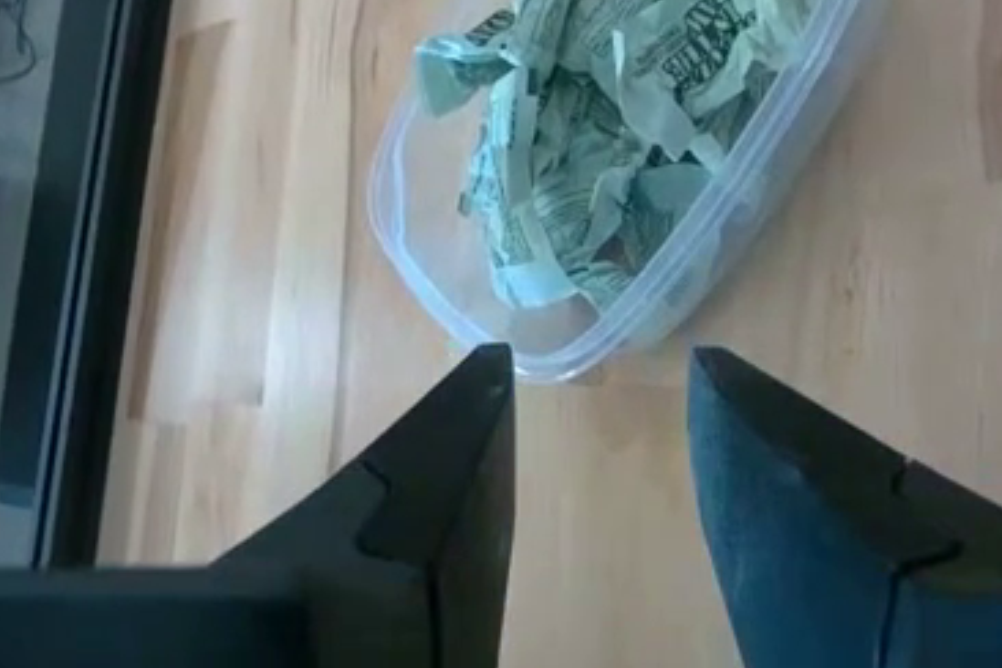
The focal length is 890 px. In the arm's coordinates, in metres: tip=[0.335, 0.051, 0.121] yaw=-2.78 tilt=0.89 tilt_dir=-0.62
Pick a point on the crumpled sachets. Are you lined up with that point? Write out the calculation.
Crumpled sachets: at (658, 58)
Spot straight below the gripper: (860, 461)
Gap right in the image ≈ -0.021 m
Gap up in the image ≈ 0.087 m
Image right, in the arm's axes = (cos(yaw), sin(yaw)) = (cos(-2.78), sin(-2.78)) = (-0.935, -0.354)
Image up, in the arm's axes = (-sin(yaw), cos(yaw)) = (0.354, -0.935)
Move = gap right × image right + gap up × image up = -0.021 × (-0.935, -0.354) + 0.087 × (0.354, -0.935) = (0.050, -0.074) m
Target = tip + move = (0.335, 0.051) + (0.050, -0.074) = (0.385, -0.023) m
Distance to move = √(0.050² + (-0.074)²) = 0.089 m
Lined up (within 0.02 m)? 0.089 ≥ 0.02, so no
